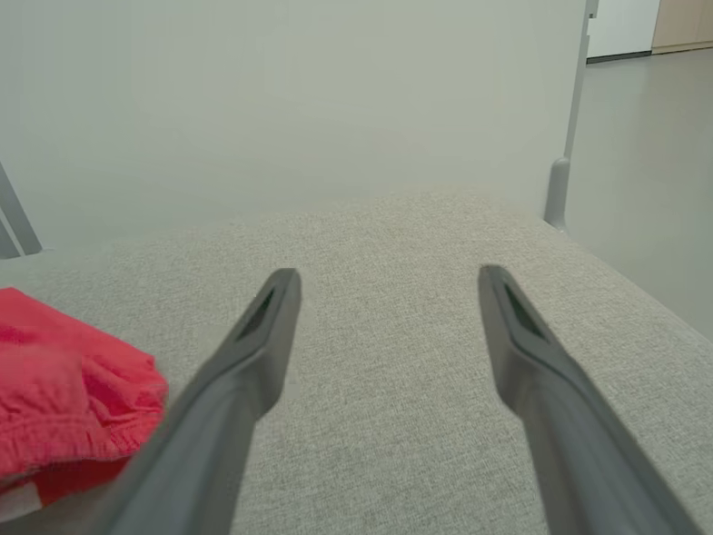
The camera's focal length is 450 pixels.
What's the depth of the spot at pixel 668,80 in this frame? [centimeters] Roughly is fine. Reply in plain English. 263 cm or so.
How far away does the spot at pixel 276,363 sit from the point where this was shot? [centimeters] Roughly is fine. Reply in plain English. 9 cm, roughly.
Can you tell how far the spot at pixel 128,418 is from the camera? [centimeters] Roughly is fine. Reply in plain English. It's 23 cm away.
